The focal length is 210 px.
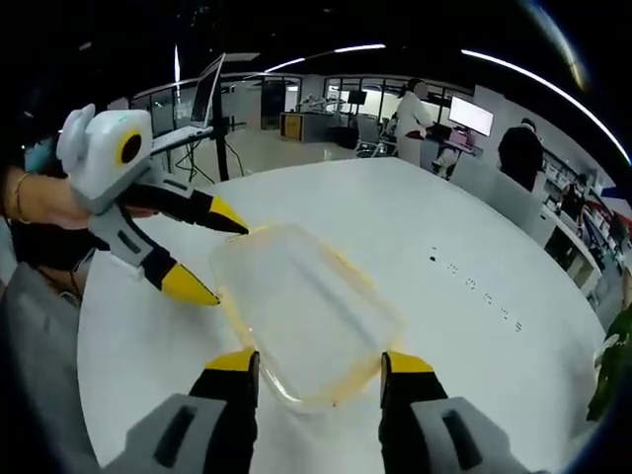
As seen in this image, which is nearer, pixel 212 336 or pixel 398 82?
pixel 212 336

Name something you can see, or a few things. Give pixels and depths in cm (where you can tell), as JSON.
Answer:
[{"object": "lit monitor", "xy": [466, 117], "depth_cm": 153.0}, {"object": "stand", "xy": [218, 126]}]

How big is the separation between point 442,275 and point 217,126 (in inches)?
30.69

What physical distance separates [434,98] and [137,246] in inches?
201.58

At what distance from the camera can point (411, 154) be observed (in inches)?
68.74

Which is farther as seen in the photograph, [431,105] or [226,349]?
[431,105]

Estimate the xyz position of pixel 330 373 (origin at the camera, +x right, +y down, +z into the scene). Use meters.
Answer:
(0.011, 0.103, 0.154)

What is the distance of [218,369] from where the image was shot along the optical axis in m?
0.08

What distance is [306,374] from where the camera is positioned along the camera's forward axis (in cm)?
15.4

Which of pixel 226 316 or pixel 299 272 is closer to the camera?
pixel 226 316

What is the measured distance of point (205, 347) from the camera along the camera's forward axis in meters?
0.18

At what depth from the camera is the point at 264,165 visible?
2624 millimetres

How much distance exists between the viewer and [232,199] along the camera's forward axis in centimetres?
43.2

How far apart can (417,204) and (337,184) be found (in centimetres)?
22.4

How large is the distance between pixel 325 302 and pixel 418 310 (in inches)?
5.07

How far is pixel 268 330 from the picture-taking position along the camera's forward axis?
18.7 centimetres

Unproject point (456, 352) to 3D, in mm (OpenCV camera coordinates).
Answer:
(172, 123, 192)

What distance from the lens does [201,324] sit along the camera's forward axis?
0.657 feet
